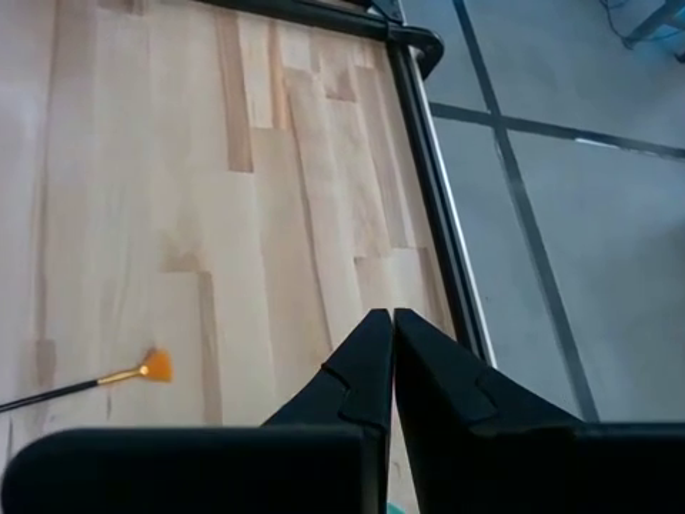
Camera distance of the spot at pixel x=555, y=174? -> Approximately 2015 millimetres.
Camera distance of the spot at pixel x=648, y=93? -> Approximately 2642 millimetres.
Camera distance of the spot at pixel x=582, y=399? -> Approximately 1593 millimetres.
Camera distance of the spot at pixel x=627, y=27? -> Approximately 2843 millimetres.
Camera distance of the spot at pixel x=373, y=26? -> Approximately 556 millimetres.
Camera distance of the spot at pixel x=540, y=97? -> Approximately 2200 millimetres.
